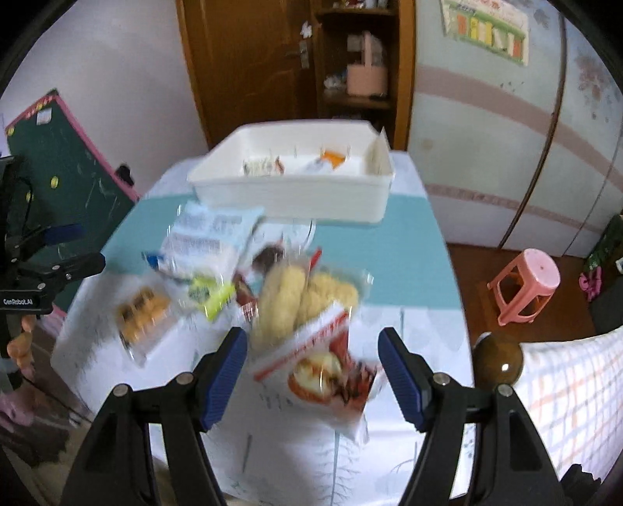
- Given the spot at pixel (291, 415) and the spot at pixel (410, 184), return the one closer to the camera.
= spot at pixel (291, 415)
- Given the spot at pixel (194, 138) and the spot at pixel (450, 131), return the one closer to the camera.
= spot at pixel (450, 131)
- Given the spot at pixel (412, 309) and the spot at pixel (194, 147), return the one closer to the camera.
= spot at pixel (412, 309)
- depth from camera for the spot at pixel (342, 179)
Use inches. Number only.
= 11.1
